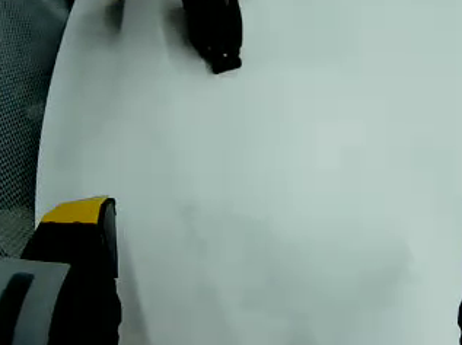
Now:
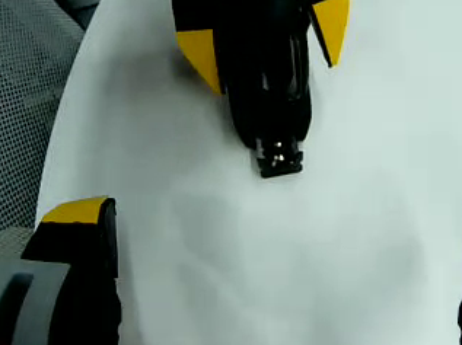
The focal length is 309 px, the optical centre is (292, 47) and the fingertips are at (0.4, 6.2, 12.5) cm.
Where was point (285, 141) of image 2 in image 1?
[230, 50]
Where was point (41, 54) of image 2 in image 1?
[31, 49]
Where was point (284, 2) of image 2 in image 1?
out of view
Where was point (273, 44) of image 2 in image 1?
out of view
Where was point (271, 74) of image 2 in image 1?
out of view
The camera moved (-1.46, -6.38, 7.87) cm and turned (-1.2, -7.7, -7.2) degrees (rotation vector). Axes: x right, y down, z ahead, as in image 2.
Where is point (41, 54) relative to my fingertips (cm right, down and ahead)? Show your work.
Match in image 1: (31, 49)
Lens distortion: too large to triangulate
Estimated depth ≈ 22.1 cm
Right of the camera ≈ -23.7 cm
Down from the camera ≈ 0.7 cm
Offset = (right, down, depth) − fingertips = (-23.7, 0.7, 22.1) − (0.4, 6.2, 12.5) = (-24.1, -5.5, 9.6) cm
Is that point where the fingertips would close? no
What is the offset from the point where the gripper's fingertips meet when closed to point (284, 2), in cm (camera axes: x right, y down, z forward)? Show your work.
Match in image 1: out of view, so can't triangulate
Estimated depth ≈ 14.3 cm
Right of the camera = (x − centre x) × depth ÷ focal length = (284 − 292) × 14.3 ÷ 309 = -0.4 cm
Down from the camera = (y − centre y) × depth ÷ focal length = (2 − 47) × 14.3 ÷ 309 = -2.1 cm
Offset = (right, down, depth) − fingertips = (-0.4, -2.1, 14.3) − (0.4, 6.2, 12.5) = (-0.8, -8.3, 1.8) cm
Is that point where the fingertips would close? no
